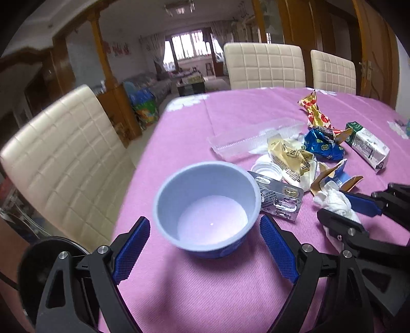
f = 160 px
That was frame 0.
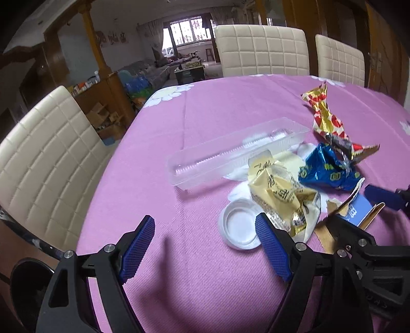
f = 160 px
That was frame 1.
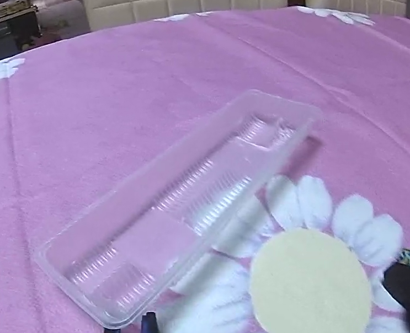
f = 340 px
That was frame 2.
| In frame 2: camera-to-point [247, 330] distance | 0.12 m |
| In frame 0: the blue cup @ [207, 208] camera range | 0.17 m |
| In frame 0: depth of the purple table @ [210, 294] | 0.10 m |
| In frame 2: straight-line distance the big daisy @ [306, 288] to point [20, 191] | 0.16 m |
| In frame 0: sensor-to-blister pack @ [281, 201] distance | 0.14 m |
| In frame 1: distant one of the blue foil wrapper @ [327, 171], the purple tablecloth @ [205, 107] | the purple tablecloth |
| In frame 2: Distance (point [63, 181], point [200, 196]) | 0.08 m |
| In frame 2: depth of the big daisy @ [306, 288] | 0.14 m |
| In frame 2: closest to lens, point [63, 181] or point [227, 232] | point [227, 232] |
